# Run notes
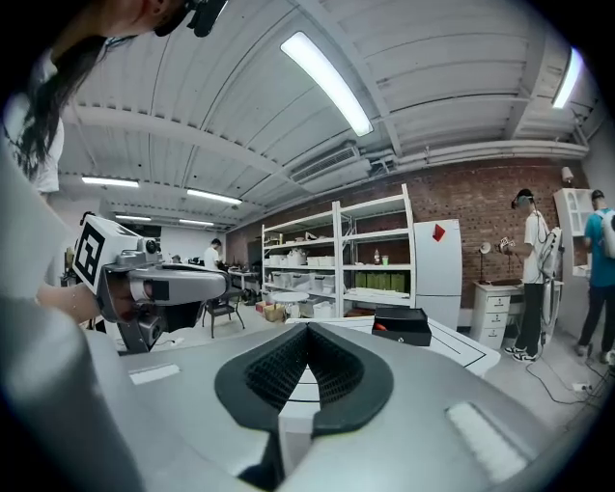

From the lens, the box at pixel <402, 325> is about 0.57 meters away.
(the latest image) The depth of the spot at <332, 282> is 2.20 meters.
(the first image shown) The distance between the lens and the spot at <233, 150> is 1.92 meters.
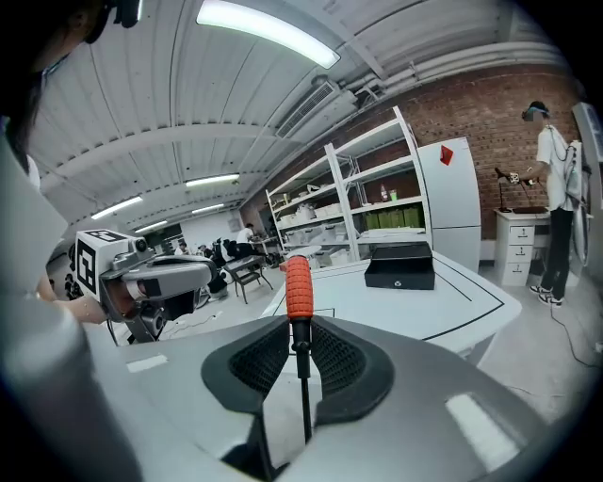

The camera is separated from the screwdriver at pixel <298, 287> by 0.11 meters.
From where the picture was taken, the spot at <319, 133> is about 2.33 meters away.
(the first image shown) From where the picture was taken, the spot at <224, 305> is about 2.31 meters away.
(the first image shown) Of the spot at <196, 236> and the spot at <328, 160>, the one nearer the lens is the spot at <328, 160>.
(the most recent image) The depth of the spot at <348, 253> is 2.27 meters.
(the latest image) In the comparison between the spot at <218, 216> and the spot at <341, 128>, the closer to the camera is the spot at <341, 128>.
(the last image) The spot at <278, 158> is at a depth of 3.66 meters.
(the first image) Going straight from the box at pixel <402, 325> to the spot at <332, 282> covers 1.64 meters.
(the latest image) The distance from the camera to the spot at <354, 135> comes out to 2.03 meters.
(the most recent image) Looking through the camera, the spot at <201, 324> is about 1.88 meters away.
